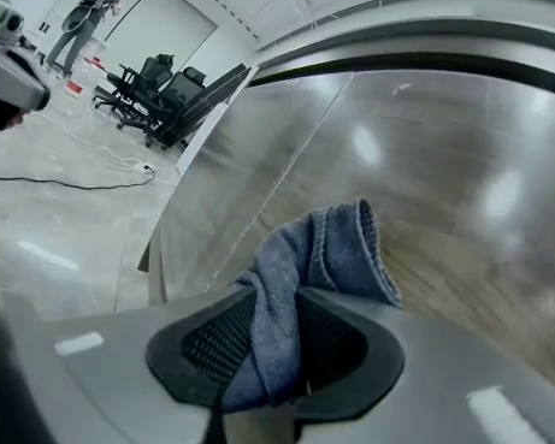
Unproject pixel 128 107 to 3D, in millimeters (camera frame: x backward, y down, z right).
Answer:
(-1863, -1596, -2205)

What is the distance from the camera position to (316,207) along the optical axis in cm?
14.0

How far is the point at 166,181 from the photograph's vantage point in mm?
1240

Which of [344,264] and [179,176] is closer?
[344,264]

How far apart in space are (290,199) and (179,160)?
186.6 centimetres

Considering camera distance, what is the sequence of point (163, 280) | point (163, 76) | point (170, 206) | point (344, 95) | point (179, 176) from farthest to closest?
point (163, 76), point (179, 176), point (170, 206), point (163, 280), point (344, 95)

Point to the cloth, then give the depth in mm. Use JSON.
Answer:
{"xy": [328, 250], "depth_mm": 108}

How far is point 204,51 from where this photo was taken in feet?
7.790

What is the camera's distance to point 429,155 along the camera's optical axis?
9.0cm

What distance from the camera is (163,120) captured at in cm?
171.1

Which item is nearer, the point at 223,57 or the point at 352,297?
the point at 352,297

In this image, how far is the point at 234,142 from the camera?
0.992ft

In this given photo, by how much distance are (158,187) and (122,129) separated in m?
1.169

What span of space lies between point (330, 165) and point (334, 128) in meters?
0.044

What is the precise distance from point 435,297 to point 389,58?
0.742 ft

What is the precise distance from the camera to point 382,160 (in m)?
0.113

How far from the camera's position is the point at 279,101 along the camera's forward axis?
0.809 feet

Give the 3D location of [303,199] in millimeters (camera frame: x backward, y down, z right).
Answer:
(-152, -19, 23)
